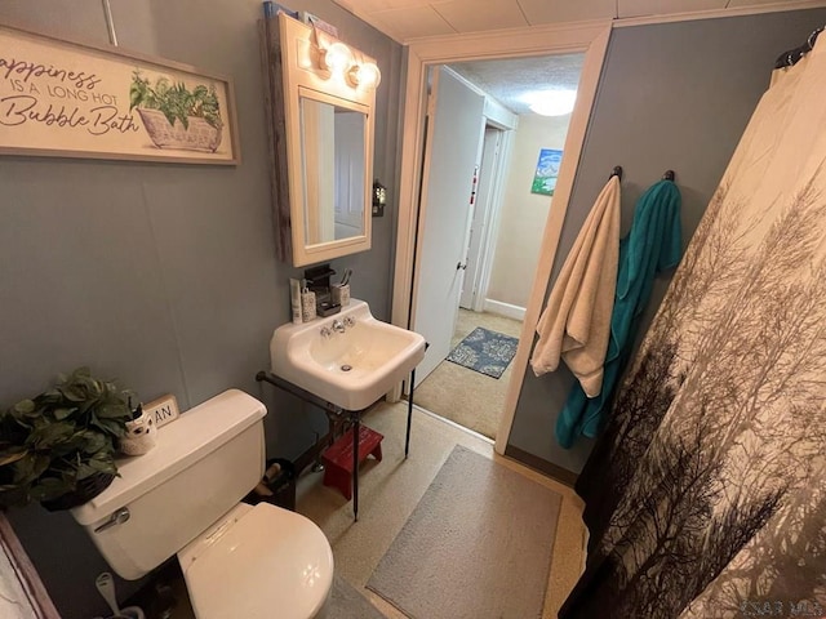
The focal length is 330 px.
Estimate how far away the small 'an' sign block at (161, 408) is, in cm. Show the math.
Opposite edges: (145, 411), (175, 397)
Physical span ≈ 10.7 cm
Apparent span = √((175 - 145)² + (411 - 397)²) = 33 px
Depth = focal length × physical span / apparent span = 330 × 10.7 / 33 = 107.0 cm
